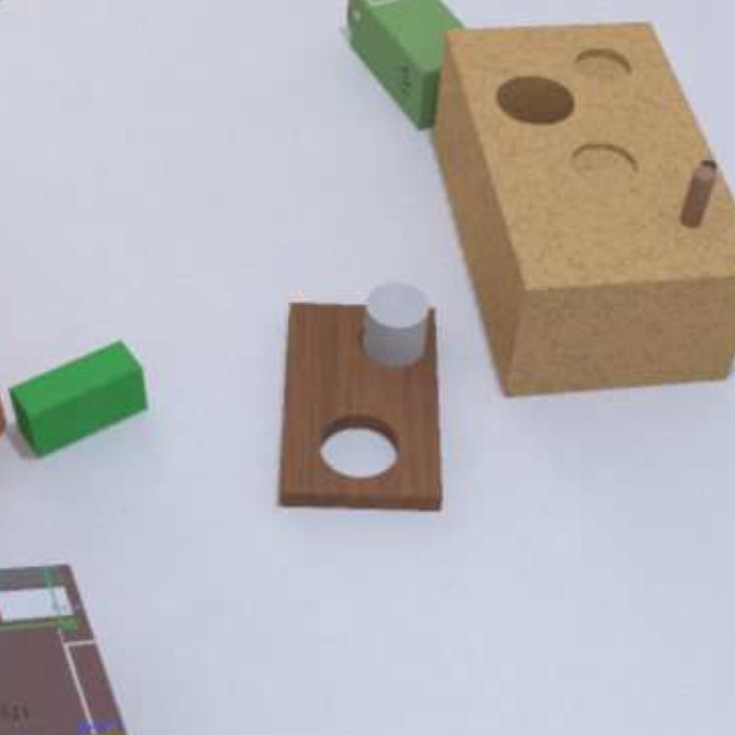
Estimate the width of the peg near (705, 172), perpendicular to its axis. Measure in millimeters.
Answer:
About 9 mm.
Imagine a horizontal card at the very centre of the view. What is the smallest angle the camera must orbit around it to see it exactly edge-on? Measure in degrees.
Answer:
About 48 degrees.
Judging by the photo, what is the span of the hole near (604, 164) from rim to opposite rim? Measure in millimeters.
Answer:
About 27 mm.
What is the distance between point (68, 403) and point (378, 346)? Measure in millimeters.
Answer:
About 121 mm.
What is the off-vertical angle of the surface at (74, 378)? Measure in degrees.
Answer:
About 90 degrees.
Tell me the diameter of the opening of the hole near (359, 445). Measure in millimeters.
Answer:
About 30 mm.
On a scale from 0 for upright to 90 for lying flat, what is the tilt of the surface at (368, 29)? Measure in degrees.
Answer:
About 0 degrees.
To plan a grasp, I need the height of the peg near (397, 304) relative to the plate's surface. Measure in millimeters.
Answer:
About 22 mm.
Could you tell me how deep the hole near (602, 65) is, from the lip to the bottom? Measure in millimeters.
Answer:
About 4 mm.
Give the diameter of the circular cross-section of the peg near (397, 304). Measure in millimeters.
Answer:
About 25 mm.
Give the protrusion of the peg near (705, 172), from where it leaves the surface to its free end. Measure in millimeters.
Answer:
About 24 mm.
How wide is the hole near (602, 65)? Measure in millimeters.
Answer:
About 24 mm.
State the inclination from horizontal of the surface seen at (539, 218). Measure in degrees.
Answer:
About 0 degrees.
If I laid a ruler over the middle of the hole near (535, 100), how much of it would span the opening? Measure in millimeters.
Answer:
About 33 mm.
